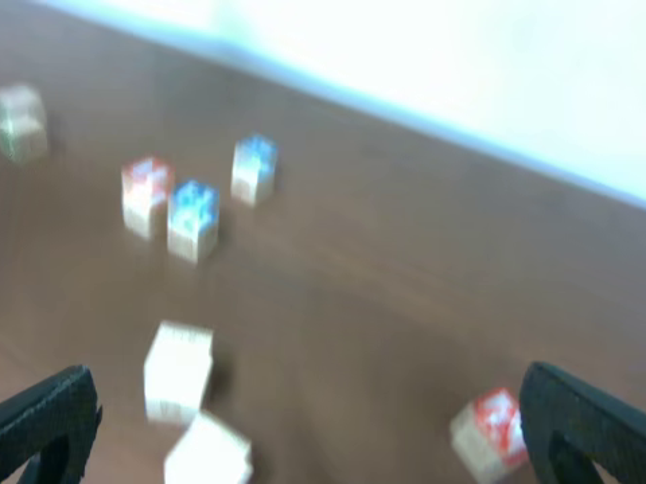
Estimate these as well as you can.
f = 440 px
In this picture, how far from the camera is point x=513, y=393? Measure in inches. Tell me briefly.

I'd say 12.0 inches.

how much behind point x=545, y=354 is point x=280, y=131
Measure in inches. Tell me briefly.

Something like 6.7 inches.

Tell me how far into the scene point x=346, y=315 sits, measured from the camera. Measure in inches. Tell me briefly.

Close to 12.7 inches.

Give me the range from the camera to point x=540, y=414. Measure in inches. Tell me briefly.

Somewhere near 3.5 inches.

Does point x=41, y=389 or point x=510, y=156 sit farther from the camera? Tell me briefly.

The farther one is point x=510, y=156.

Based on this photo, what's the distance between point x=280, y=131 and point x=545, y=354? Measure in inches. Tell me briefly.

Just about 13.8 inches.

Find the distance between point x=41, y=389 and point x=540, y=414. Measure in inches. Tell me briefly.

Looks like 3.8 inches.

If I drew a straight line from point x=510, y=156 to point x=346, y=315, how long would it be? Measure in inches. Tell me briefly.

It comes to 15.0 inches.

